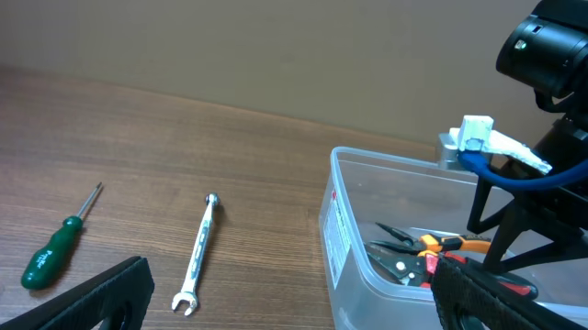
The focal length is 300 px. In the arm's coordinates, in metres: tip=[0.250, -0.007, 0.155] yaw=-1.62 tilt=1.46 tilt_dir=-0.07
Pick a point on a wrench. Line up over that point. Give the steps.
Wrench: at (186, 294)
Where the gripper would land: below the picture
Offset right in the picture ≈ -0.054 m
Offset up in the picture ≈ 0.088 m
Picture right, in the arm's axes = (cos(yaw), sin(yaw)) = (cos(-1.62), sin(-1.62)) = (-0.049, -0.999)
Picture up, in the arm's axes = (-sin(yaw), cos(yaw)) = (0.999, -0.049)
Move = offset right × picture right + offset up × picture up = -0.054 × (-0.049, -0.999) + 0.088 × (0.999, -0.049) = (0.091, 0.050) m
Goal = tip + move = (0.250, -0.007) + (0.091, 0.050) = (0.341, 0.043) m
Distance to move = √(0.091² + 0.050²) = 0.104 m
Lined up to begin with (within 0.02 m)? 0.104 ≥ 0.02, so no
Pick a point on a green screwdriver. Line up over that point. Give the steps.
Green screwdriver: at (48, 260)
Where the gripper would land: below the picture
Offset right in the picture ≈ -0.169 m
Offset up in the picture ≈ 0.098 m
Picture right, in the arm's axes = (cos(yaw), sin(yaw)) = (cos(-1.62), sin(-1.62)) = (-0.049, -0.999)
Picture up, in the arm's axes = (-sin(yaw), cos(yaw)) = (0.999, -0.049)
Move = offset right × picture right + offset up × picture up = -0.169 × (-0.049, -0.999) + 0.098 × (0.999, -0.049) = (0.106, 0.164) m
Goal = tip + move = (0.250, -0.007) + (0.106, 0.164) = (0.356, 0.157) m
Distance to move = √(0.106² + 0.164²) = 0.195 m
Lined up to begin with (within 0.02 m)? 0.195 ≥ 0.02, so no
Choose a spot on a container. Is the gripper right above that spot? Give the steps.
Container: at (392, 191)
Where the gripper would land: below the picture
Offset right in the picture ≈ 0.148 m
Offset up in the picture ≈ 0.228 m
Picture right, in the arm's axes = (cos(yaw), sin(yaw)) = (cos(-1.62), sin(-1.62)) = (-0.049, -0.999)
Picture up, in the arm's axes = (-sin(yaw), cos(yaw)) = (0.999, -0.049)
Move = offset right × picture right + offset up × picture up = 0.148 × (-0.049, -0.999) + 0.228 × (0.999, -0.049) = (0.221, -0.159) m
Goal = tip + move = (0.250, -0.007) + (0.221, -0.159) = (0.471, -0.166) m
Distance to move = √(0.221² + (-0.159)²) = 0.272 m
Lined up (within 0.02 m)? 0.272 ≥ 0.02, so no
